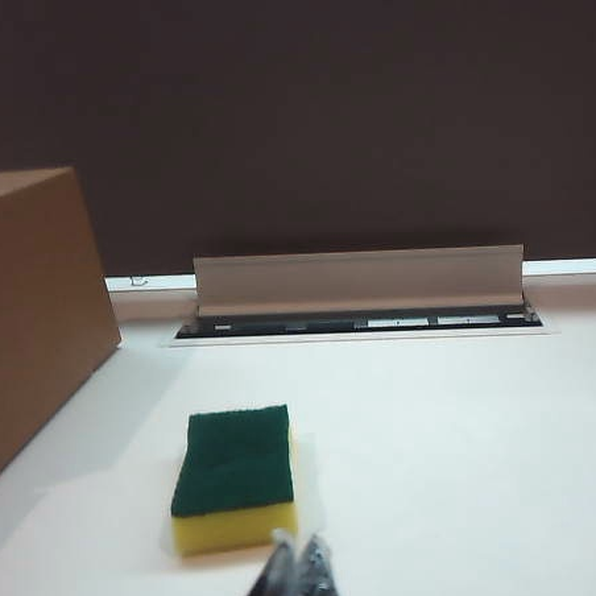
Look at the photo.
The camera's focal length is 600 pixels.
Current distance from fingertips to the sponge seen at x=235, y=495?
Options: 40 mm | 75 mm | 141 mm | 266 mm

266 mm

Identify whether the brown cardboard box seen at x=24, y=326 is left or right of the gripper in the image.
Options: right | left

left

How far forward, along the gripper's axis, is the brown cardboard box seen at x=24, y=326 from the tips of the jaws?
Options: 313 mm | 185 mm

313 mm

